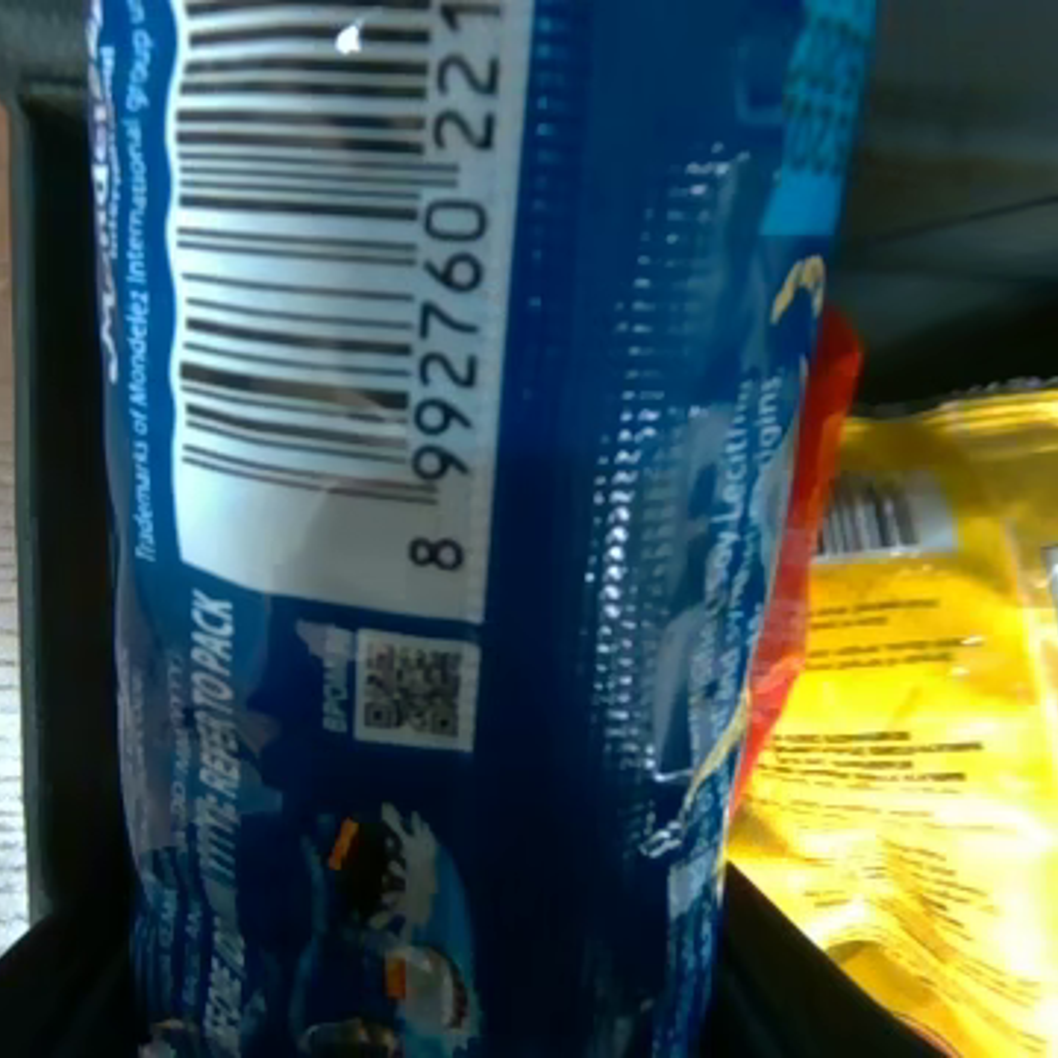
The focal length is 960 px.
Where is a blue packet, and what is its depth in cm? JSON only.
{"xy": [468, 207], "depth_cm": 4.9}
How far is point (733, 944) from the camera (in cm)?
6.7
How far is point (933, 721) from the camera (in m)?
0.143
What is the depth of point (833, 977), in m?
0.062
